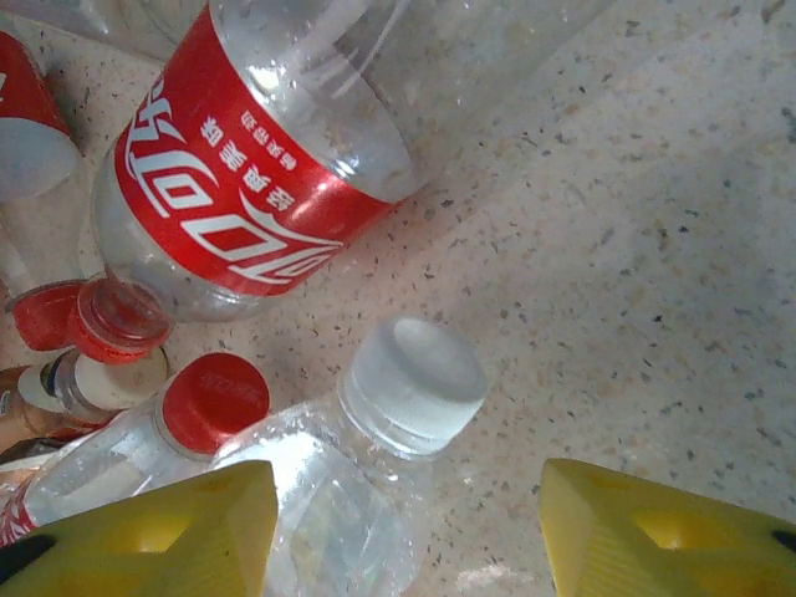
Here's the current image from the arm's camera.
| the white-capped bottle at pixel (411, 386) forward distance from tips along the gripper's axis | 2.5 cm. |
